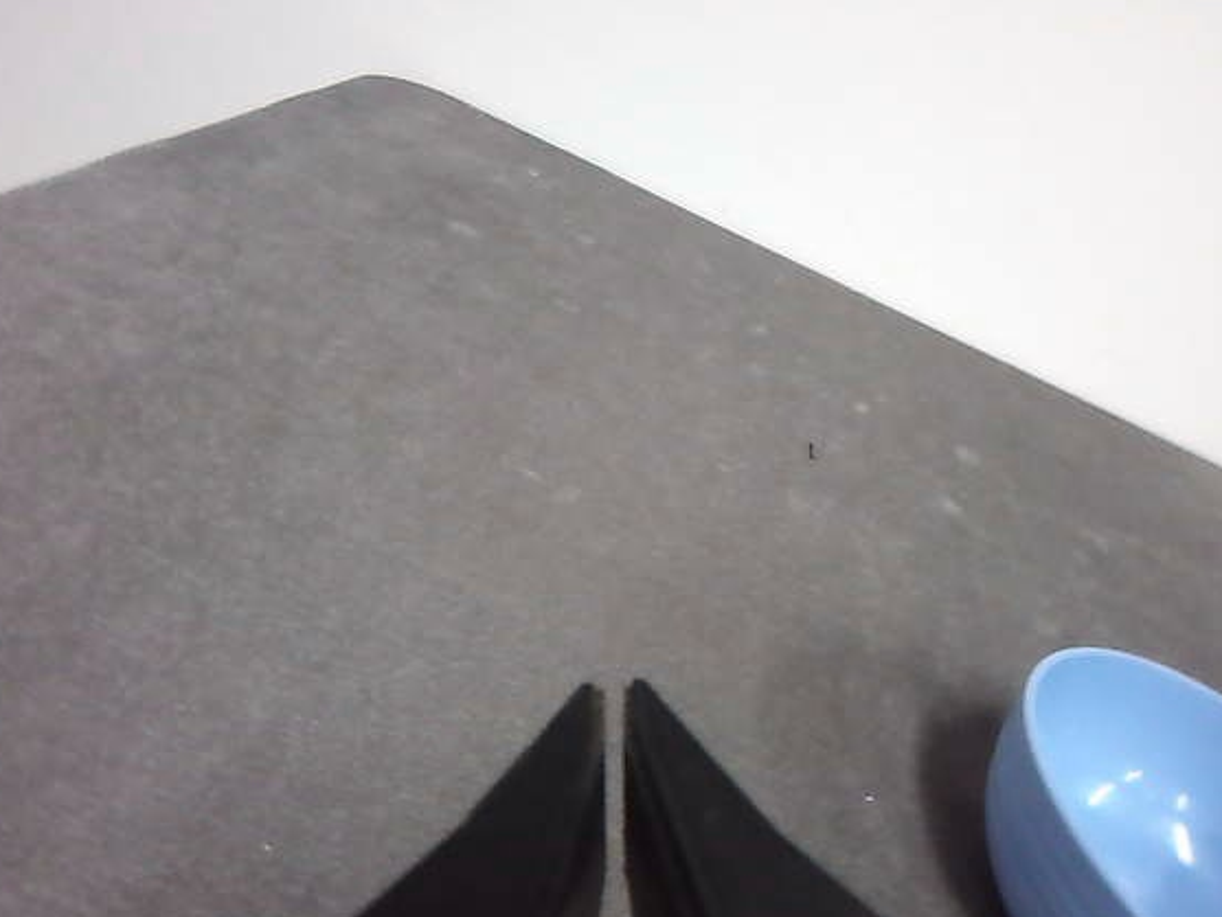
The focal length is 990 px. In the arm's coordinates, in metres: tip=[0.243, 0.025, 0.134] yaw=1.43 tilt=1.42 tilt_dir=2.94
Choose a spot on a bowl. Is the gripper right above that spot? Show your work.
Bowl: pixel (1148, 823)
Spot straight below the gripper: below the picture
Error right in the picture ≈ 0.229 m
Error up in the picture ≈ 0.137 m
Picture right, in the arm's axes = (cos(yaw), sin(yaw)) = (cos(1.43), sin(1.43)) = (0.140, 0.990)
Picture up, in the arm's axes = (-sin(yaw), cos(yaw)) = (-0.990, 0.140)
Move = error right × picture right + error up × picture up = 0.229 × (0.140, 0.990) + 0.137 × (-0.990, 0.140) = (-0.104, 0.246) m
Goal = tip + move = (0.243, 0.025) + (-0.104, 0.246) = (0.139, 0.271) m
Distance to move = √((-0.104)² + 0.246²) = 0.267 m
Lined up (within 0.02 m)? 0.267 ≥ 0.02, so no
